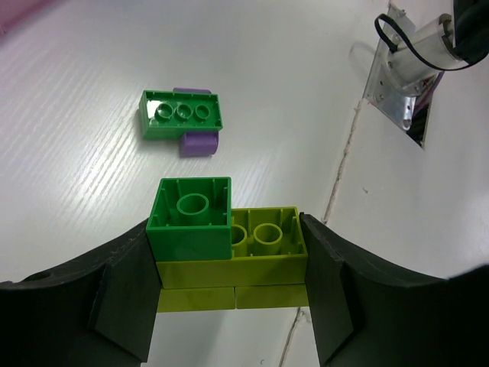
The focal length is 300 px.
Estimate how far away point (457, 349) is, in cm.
4.4
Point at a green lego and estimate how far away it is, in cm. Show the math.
Position in the image: (191, 218)
Edge pixels: (187, 178), (190, 260)
Span in the image = √((190 − 187)² + (260 − 178)²) = 82 px
Real span ≈ 3.7 cm
Depth = focal length × real span ÷ span in the image = 300 × 3.7 ÷ 82 = 13.5 cm
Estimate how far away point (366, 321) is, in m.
0.067
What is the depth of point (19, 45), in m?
0.227
